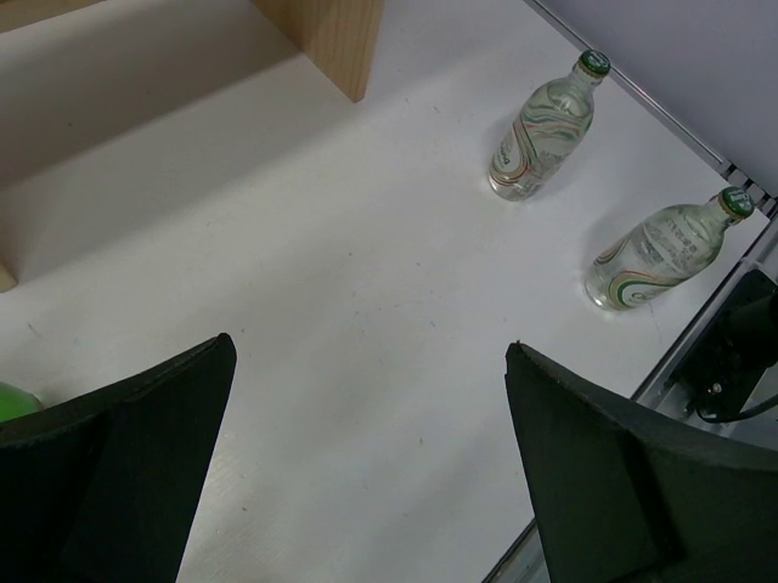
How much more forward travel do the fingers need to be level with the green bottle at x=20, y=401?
0.055m.
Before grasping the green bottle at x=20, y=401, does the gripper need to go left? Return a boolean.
True
